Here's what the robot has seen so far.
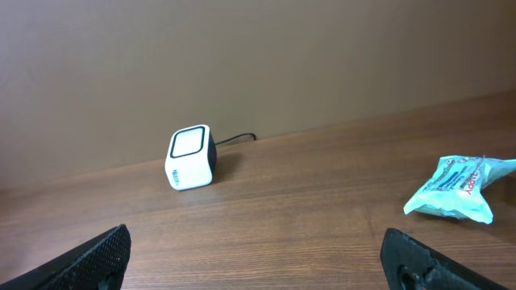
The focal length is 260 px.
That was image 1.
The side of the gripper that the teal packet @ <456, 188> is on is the right.
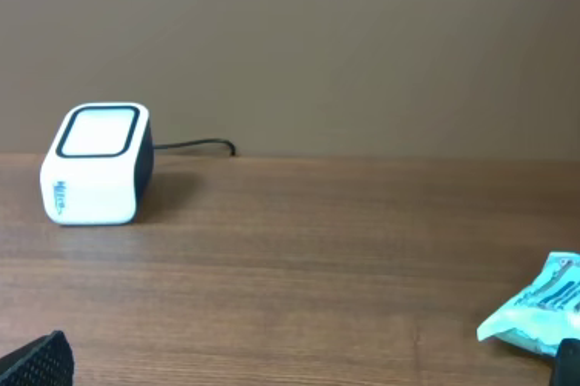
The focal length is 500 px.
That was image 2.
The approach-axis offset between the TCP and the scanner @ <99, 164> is thirty-seven centimetres.
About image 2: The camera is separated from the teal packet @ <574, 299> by thirty-four centimetres.
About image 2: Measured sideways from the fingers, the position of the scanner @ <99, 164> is twenty-one centimetres to the left.
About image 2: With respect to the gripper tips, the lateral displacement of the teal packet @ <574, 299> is eighteen centimetres to the right.
